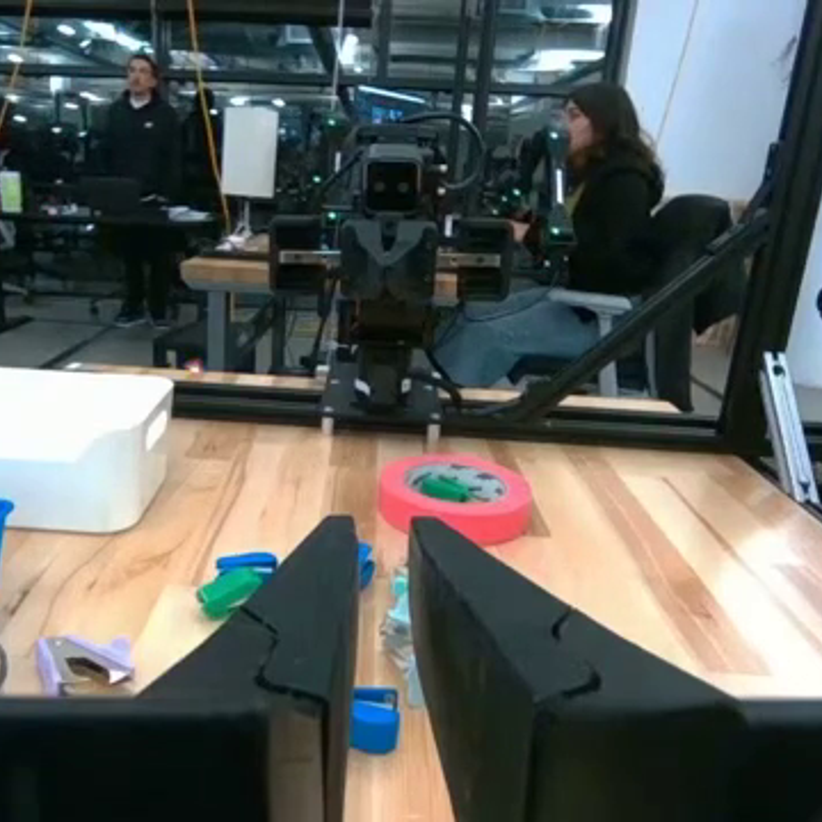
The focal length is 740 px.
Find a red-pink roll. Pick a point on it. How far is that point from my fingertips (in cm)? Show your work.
Where the fingertips would meet: pixel (386, 547), depth ≈ 11.0 cm
Red-pink roll: pixel (492, 521), depth ≈ 53.1 cm
Ahead = object depth − fingertip depth = 53.1 − 11.0 = 42.1 cm
Right of the fingertips ≈ 11.5 cm
Down from the fingertips ≈ 5.5 cm
Straight-line distance = √(ahead² + right² + down²) = √(42.1² + 11.5² + 5.5²) = 44.0 cm
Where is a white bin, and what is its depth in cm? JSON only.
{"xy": [30, 418], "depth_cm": 62.3}
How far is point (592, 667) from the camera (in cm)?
6.3
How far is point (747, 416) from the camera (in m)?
0.73
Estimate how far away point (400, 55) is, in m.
4.68
